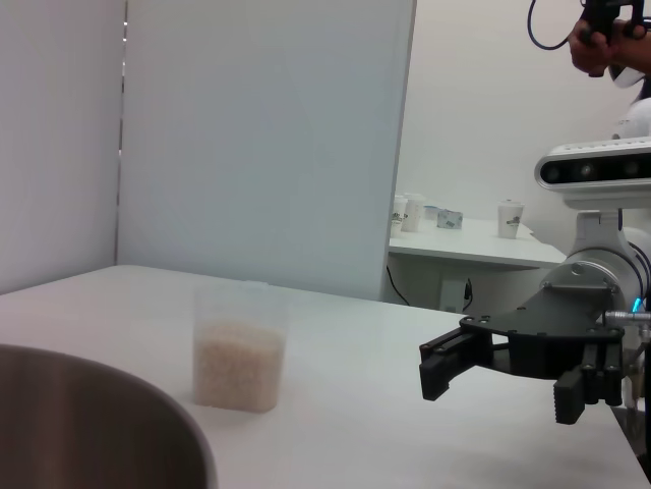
Would you say the surface at (493, 64) is behind the surface at (176, 325), depth-wise, from the camera's view?
A. Yes
B. No
-> A
Of the surface at (246, 361) and the surface at (172, 127), is the latter farther from the camera?
A. Yes
B. No
-> A
Determine the distance from the surface at (493, 64) to the surface at (172, 127).
A. 72.4 inches
B. 49.4 inches
C. 106.2 inches
-> A
Guess how far the surface at (327, 432) is from the lens.
A. 30.8 inches
B. 16.0 inches
-> B
